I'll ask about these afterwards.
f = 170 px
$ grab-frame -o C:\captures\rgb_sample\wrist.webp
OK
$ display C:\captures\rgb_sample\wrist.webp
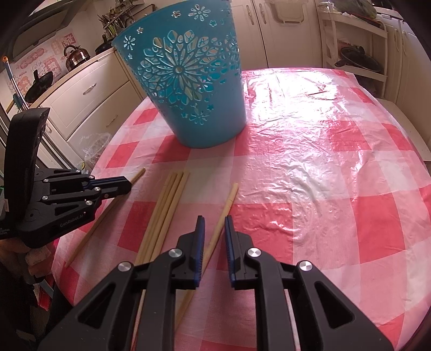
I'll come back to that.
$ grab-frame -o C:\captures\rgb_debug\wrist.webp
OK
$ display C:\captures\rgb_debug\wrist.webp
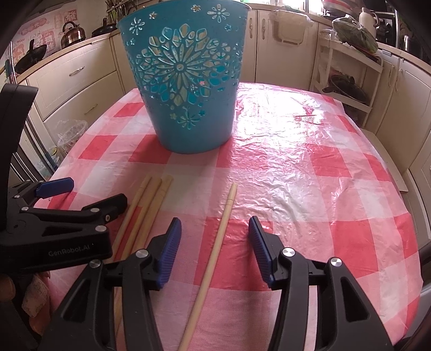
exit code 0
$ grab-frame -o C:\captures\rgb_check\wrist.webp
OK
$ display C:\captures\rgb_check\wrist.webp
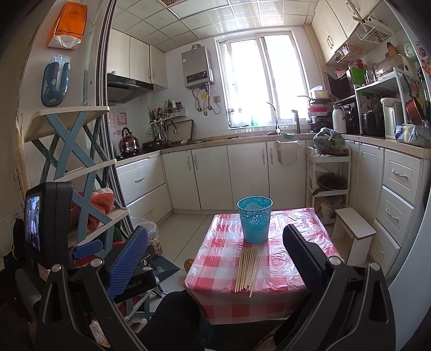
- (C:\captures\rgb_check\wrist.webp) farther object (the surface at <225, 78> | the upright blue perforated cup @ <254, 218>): The surface at <225, 78>
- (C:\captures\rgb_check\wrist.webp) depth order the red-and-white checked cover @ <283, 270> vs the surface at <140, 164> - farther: The surface at <140, 164>
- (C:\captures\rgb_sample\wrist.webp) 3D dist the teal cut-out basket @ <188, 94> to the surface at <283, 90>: 18.3 centimetres
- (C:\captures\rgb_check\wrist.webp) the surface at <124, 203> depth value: 67.7 centimetres
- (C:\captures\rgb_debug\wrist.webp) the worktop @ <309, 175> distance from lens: 15.6 centimetres
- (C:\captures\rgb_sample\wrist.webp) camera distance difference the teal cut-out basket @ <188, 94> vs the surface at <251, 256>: 6.1 centimetres
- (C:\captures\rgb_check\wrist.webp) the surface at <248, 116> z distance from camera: 195.7 centimetres
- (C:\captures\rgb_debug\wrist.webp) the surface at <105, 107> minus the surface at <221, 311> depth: 93.3 centimetres
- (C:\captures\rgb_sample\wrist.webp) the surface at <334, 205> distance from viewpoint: 10.8 centimetres
